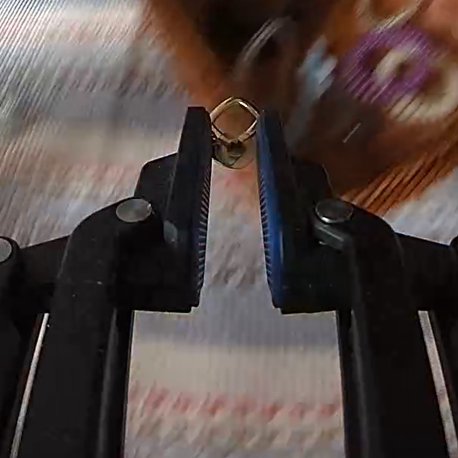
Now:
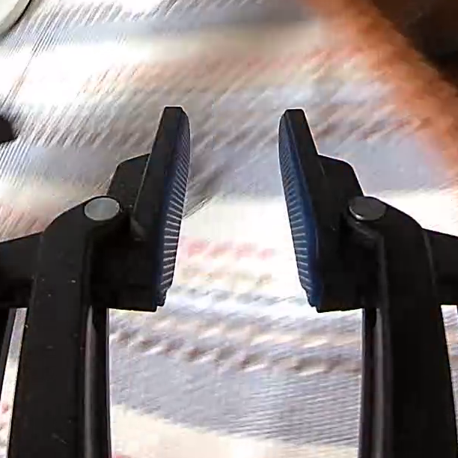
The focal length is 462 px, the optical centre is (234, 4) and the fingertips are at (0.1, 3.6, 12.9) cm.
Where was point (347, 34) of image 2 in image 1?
[154, 18]
